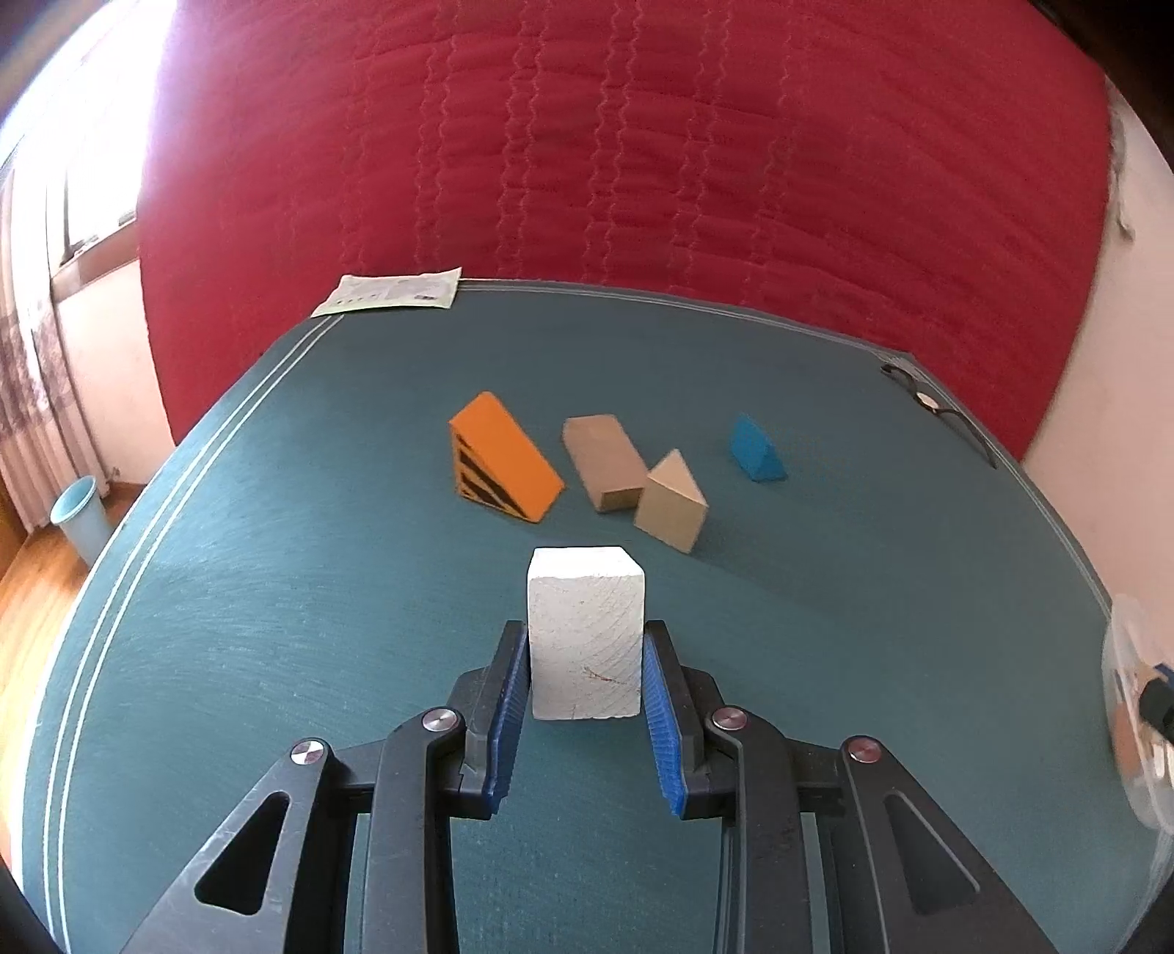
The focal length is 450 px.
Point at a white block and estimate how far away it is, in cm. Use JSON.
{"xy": [585, 594], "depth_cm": 11.1}
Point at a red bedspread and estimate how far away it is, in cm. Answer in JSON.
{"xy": [731, 150], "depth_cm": 37.2}
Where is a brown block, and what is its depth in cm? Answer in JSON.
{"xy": [609, 465], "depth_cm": 21.0}
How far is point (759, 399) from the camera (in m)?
0.316
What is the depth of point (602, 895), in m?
0.094
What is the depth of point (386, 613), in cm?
15.4
